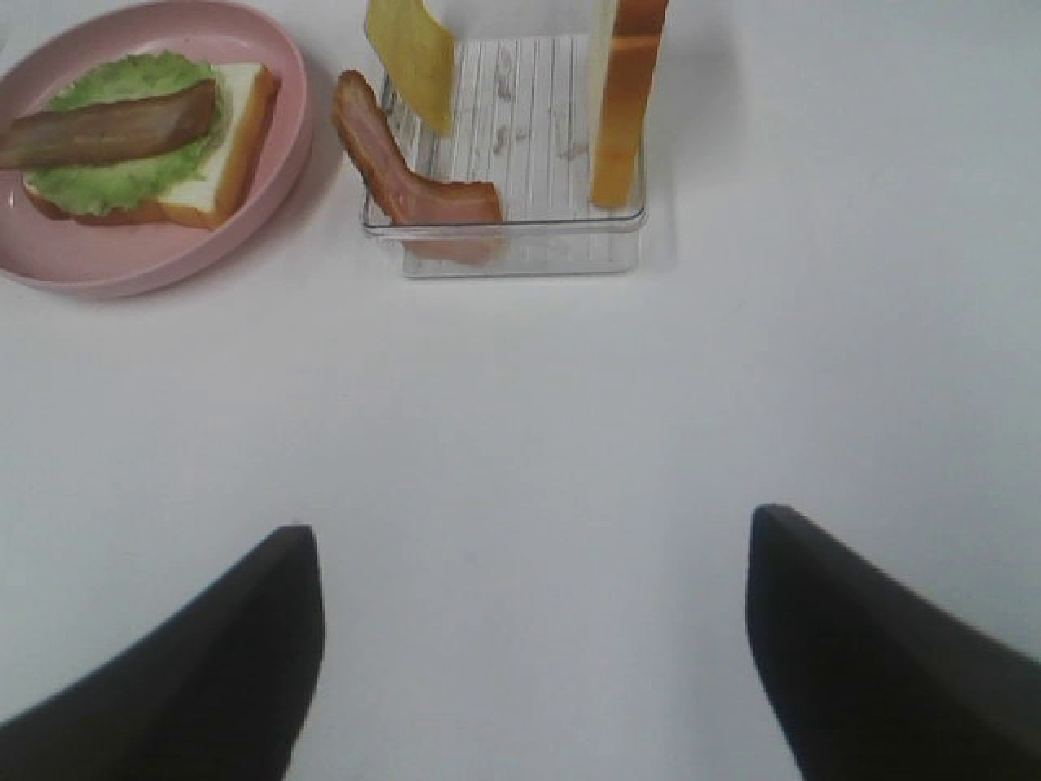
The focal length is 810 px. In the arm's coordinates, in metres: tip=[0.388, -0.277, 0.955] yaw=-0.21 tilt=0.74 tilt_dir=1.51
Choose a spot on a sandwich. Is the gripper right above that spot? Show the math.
Sandwich: at (192, 186)
Spot straight below the gripper: (592, 656)
Gap right in the image ≈ -0.202 m
Gap up in the image ≈ 0.234 m
Image right, in the arm's axes = (cos(yaw), sin(yaw)) = (cos(-0.21), sin(-0.21)) = (0.978, -0.208)
Image up, in the arm's axes = (-sin(yaw), cos(yaw)) = (0.208, 0.978)
Move = gap right * image right + gap up * image up = -0.202 * (0.978, -0.208) + 0.234 * (0.208, 0.978) = (-0.149, 0.271) m
Goal = tip + move = (0.388, -0.277) + (-0.149, 0.271) = (0.239, -0.006) m
Length of the move = sqrt((-0.149)^2 + 0.271^2) = 0.309 m
Lined up (within 0.02 m)? 0.309 >= 0.02, so no
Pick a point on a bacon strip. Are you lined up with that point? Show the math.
Bacon strip: at (100, 134)
Spot straight below the gripper: (592, 656)
Gap right in the image ≈ -0.260 m
Gap up in the image ≈ 0.271 m
Image right, in the arm's axes = (cos(yaw), sin(yaw)) = (cos(-0.21), sin(-0.21)) = (0.978, -0.208)
Image up, in the arm's axes = (-sin(yaw), cos(yaw)) = (0.208, 0.978)
Move = gap right * image right + gap up * image up = -0.260 * (0.978, -0.208) + 0.271 * (0.208, 0.978) = (-0.198, 0.319) m
Goal = tip + move = (0.388, -0.277) + (-0.198, 0.319) = (0.190, 0.042) m
Length of the move = sqrt((-0.198)^2 + 0.319^2) = 0.375 m
Lined up (within 0.02 m)? 0.375 >= 0.02, so no
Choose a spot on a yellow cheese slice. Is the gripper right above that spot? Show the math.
Yellow cheese slice: at (413, 44)
Spot straight below the gripper: (592, 656)
Gap right in the image ≈ -0.085 m
Gap up in the image ≈ 0.310 m
Image right, in the arm's axes = (cos(yaw), sin(yaw)) = (cos(-0.21), sin(-0.21)) = (0.978, -0.208)
Image up, in the arm's axes = (-sin(yaw), cos(yaw)) = (0.208, 0.978)
Move = gap right * image right + gap up * image up = -0.085 * (0.978, -0.208) + 0.310 * (0.208, 0.978) = (-0.019, 0.321) m
Goal = tip + move = (0.388, -0.277) + (-0.019, 0.321) = (0.369, 0.044) m
Length of the move = sqrt((-0.019)^2 + 0.321^2) = 0.322 m
Lined up (within 0.02 m)? 0.322 >= 0.02, so no
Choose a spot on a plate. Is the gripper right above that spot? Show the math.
Plate: at (62, 256)
Spot straight below the gripper: (592, 656)
Gap right in the image ≈ -0.279 m
Gap up in the image ≈ 0.205 m
Image right, in the arm's axes = (cos(yaw), sin(yaw)) = (cos(-0.21), sin(-0.21)) = (0.978, -0.208)
Image up, in the arm's axes = (-sin(yaw), cos(yaw)) = (0.208, 0.978)
Move = gap right * image right + gap up * image up = -0.279 * (0.978, -0.208) + 0.205 * (0.208, 0.978) = (-0.230, 0.259) m
Goal = tip + move = (0.388, -0.277) + (-0.230, 0.259) = (0.158, -0.018) m
Length of the move = sqrt((-0.230)^2 + 0.259^2) = 0.346 m
Lined up (within 0.02 m)? 0.346 >= 0.02, so no
